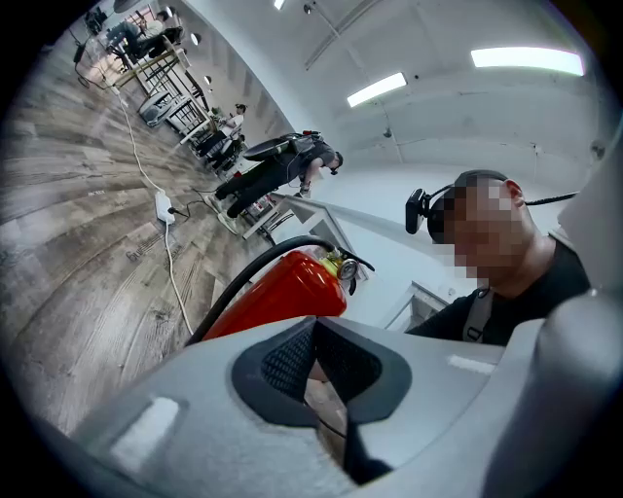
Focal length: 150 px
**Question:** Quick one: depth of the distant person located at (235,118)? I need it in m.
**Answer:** 2.393 m

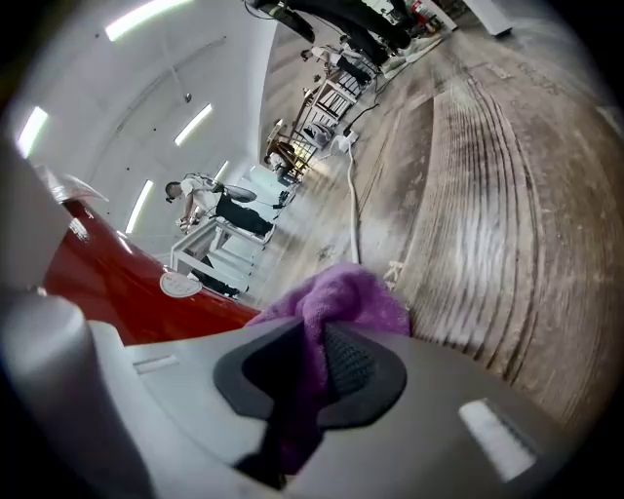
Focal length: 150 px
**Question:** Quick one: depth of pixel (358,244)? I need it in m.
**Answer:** 0.185 m

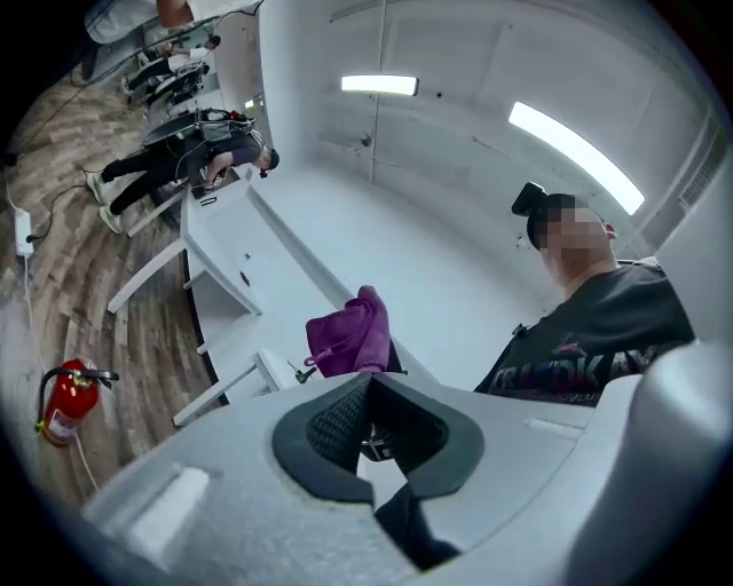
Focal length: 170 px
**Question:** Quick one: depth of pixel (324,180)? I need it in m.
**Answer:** 2.520 m

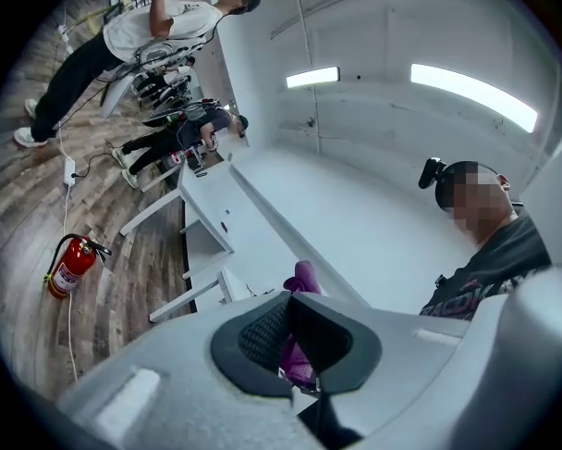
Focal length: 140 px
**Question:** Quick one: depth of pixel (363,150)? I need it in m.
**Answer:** 1.806 m

